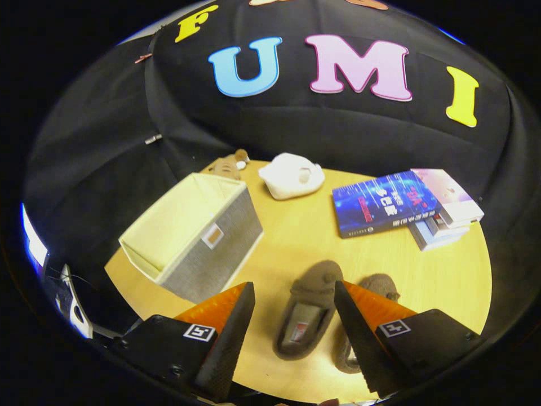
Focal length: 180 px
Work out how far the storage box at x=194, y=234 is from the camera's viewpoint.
About 278 millimeters.
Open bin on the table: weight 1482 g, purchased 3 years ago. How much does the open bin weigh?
The open bin weighs 1482 g.
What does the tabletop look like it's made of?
It seems to be made of light-coloured wood.
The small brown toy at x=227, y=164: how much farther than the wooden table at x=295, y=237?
Around 270 millimeters, I think.
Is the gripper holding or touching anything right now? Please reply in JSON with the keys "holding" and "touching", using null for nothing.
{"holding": null, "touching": null}
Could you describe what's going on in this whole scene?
A round-edged wooden table holds an open fabric bin, a pair of brown slippers, some boxes or books, a white object and a small brown toy. Behind it hangs a black cloth with colourful letters, including U, M and I. Two gripper fingers with orange inner sides reach in from the bottom of the view.
